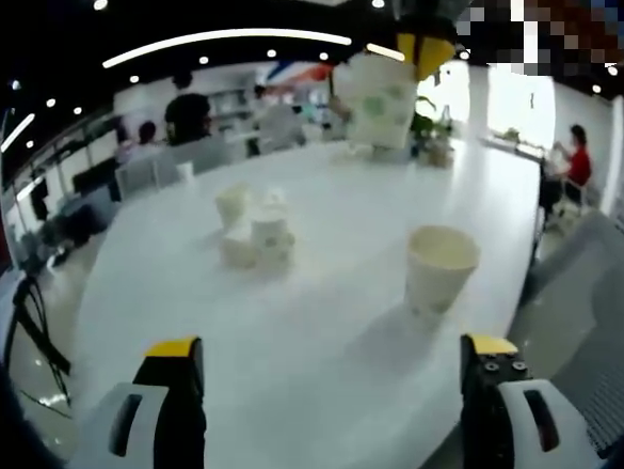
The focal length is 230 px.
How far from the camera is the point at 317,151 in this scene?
111.0 centimetres

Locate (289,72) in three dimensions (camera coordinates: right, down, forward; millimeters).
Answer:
(-623, -4075, 4649)

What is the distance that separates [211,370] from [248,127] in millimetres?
5374

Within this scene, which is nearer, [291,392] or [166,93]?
[291,392]

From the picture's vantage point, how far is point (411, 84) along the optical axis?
0.501 feet

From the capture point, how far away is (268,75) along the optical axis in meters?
4.424

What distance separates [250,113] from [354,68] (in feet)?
17.511

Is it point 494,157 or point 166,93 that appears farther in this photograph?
point 166,93

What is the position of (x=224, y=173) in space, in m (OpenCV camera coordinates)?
(-0.379, -0.263, 0.910)

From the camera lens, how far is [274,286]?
0.292 metres

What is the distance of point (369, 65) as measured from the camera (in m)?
0.149

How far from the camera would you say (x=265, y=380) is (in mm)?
178

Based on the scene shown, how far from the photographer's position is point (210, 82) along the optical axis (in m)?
3.774

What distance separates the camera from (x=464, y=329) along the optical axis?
0.630ft

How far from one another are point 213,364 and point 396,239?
0.319 meters

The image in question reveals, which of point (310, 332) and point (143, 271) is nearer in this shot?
point (310, 332)

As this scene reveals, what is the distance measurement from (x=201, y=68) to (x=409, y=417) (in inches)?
220.50

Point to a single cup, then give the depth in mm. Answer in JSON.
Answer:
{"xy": [440, 268], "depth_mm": 160}
